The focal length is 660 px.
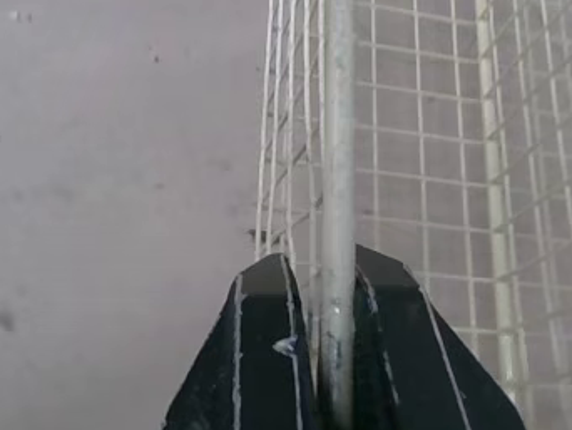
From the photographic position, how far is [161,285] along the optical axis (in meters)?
0.16

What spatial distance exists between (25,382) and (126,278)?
0.108 feet

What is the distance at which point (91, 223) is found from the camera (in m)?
0.16

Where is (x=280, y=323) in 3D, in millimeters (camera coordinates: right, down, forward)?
(-1, 11, 70)

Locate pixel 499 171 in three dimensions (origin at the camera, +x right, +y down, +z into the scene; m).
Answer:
(0.059, -0.012, 0.185)

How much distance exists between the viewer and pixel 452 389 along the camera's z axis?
6.5cm

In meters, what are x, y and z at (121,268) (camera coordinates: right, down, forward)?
(-0.041, 0.013, 0.161)

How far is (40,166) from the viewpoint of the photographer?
0.17m

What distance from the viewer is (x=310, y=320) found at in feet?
0.25

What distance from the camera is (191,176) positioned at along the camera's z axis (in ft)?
0.56

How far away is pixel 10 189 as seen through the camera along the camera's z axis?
6.35 inches

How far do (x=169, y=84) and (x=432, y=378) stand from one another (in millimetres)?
133

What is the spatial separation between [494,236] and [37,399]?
0.12m

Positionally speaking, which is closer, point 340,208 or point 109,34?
point 340,208

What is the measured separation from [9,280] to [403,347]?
118 mm

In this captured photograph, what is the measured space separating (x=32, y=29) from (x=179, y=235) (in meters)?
0.07

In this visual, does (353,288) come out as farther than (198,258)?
No

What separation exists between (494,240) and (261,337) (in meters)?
0.12

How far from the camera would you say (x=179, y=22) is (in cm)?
18.5

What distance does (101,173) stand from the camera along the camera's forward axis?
0.549 ft
